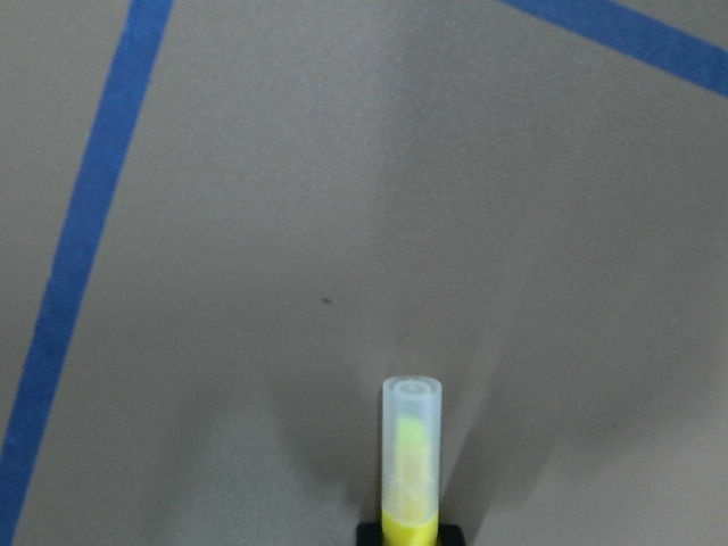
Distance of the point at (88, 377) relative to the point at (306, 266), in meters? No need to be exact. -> 0.07
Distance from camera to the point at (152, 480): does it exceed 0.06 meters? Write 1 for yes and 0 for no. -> 1
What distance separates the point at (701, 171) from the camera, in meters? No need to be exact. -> 0.14
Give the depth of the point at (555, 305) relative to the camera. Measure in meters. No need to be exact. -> 0.14
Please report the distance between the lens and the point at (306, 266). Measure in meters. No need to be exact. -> 0.14
